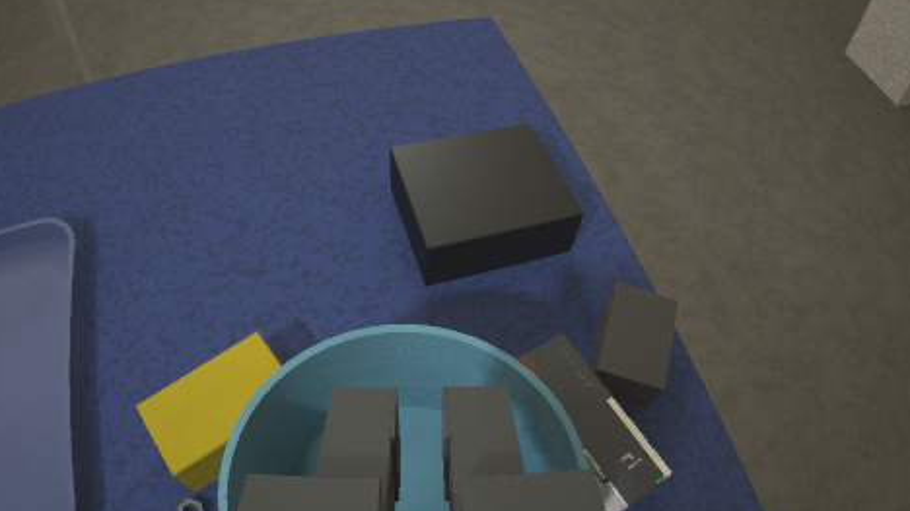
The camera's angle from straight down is 36 degrees.
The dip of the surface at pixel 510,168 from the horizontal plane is 0 degrees.
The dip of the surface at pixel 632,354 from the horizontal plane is 0 degrees.
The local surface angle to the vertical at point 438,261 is 0 degrees.
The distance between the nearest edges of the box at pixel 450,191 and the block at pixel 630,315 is 1.7 inches.
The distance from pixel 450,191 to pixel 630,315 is 4.8 inches.
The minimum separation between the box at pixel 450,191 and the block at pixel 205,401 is 3.8 inches.
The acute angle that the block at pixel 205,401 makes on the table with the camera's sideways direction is 41 degrees.
